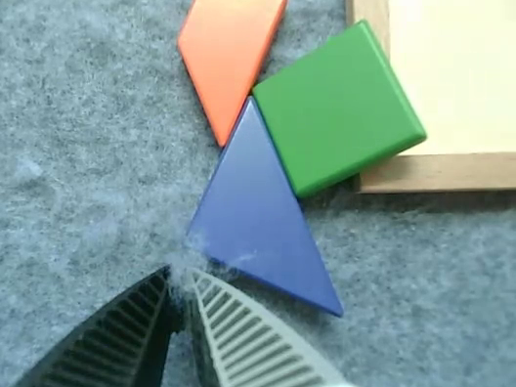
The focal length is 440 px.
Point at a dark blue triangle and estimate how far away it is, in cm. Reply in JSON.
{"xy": [260, 219], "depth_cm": 12.0}
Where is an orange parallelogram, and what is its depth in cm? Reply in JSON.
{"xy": [233, 38], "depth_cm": 12.6}
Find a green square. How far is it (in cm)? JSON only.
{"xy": [338, 107], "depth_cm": 11.6}
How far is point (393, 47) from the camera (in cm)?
12.8
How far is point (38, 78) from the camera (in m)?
0.138
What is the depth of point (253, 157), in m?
0.122
